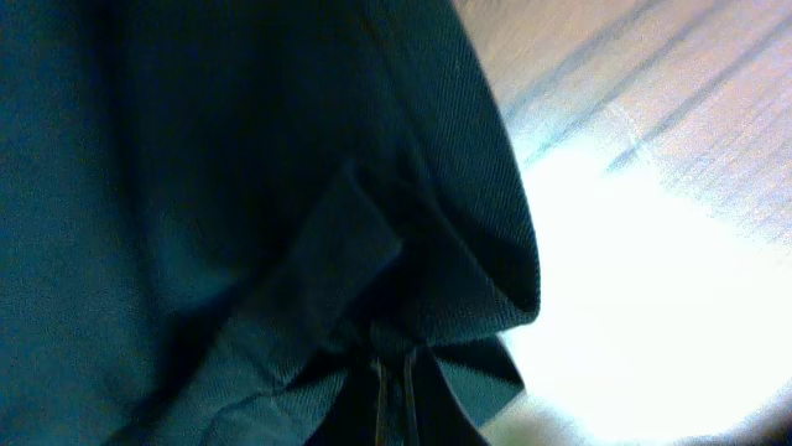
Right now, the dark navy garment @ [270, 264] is 48 mm from the gripper tips.
